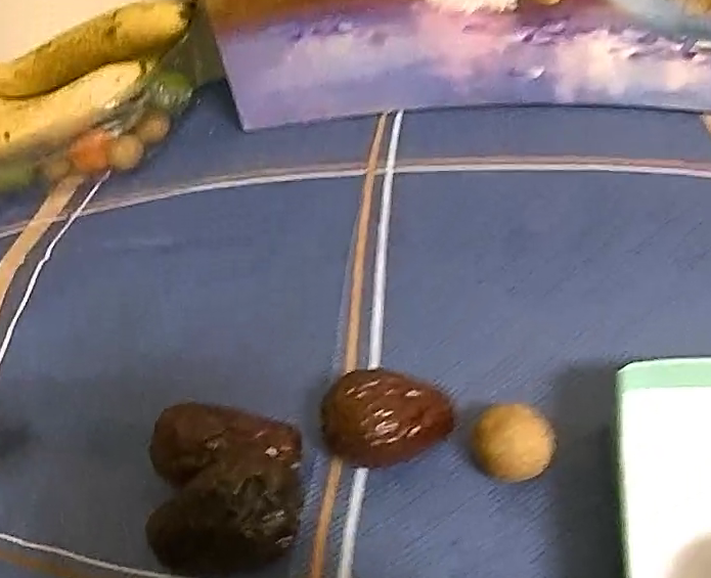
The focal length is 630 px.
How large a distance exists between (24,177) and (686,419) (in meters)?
0.44

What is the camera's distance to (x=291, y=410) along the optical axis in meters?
0.23

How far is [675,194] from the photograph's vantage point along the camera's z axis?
28.4cm

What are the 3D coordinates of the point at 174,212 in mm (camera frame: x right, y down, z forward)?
(-101, -47, 348)

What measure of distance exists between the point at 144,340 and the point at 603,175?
0.24 metres

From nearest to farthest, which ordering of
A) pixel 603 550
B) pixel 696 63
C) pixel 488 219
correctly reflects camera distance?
pixel 603 550, pixel 488 219, pixel 696 63

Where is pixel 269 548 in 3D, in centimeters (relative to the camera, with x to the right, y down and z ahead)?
(-2.7, 8.1, 18.3)

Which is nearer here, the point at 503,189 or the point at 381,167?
the point at 503,189

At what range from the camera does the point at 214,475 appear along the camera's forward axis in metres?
0.19

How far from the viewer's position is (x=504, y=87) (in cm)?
36.3

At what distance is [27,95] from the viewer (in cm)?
40.9

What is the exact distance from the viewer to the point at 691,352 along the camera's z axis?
219 millimetres

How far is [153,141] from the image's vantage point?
0.41 m

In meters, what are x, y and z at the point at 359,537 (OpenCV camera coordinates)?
(0.002, 0.081, 0.195)

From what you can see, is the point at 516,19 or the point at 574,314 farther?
the point at 516,19

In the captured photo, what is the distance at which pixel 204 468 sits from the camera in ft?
0.65

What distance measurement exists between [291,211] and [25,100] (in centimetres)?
25.0

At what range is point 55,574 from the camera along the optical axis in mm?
201

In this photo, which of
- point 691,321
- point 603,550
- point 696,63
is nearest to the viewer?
point 603,550

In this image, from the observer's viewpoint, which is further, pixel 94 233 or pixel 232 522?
pixel 94 233

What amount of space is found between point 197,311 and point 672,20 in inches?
12.47

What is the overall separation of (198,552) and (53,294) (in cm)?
19.9

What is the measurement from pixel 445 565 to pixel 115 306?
206 mm
